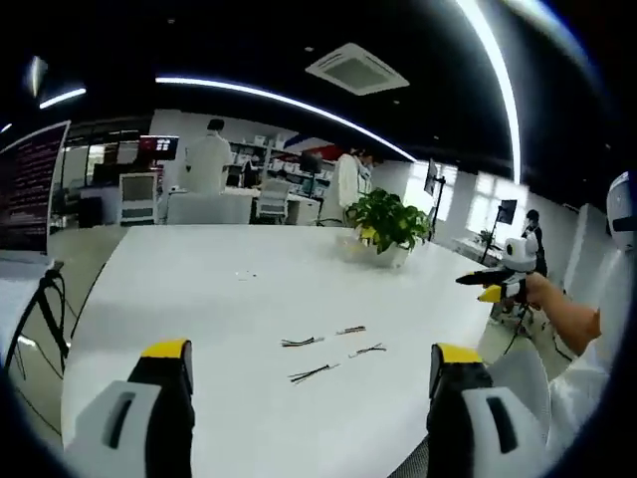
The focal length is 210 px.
<question>Determine the distance from the white table seen at (x=199, y=299) to the point at (x=391, y=273).</question>
<answer>about 0.726 metres</answer>
<question>distance camera the point at (x=391, y=273)</question>
<answer>about 0.846 metres</answer>
<question>Which is nearer to the camera, would you say: the point at (x=195, y=204) or the point at (x=421, y=352)?</question>
<answer>the point at (x=421, y=352)</answer>
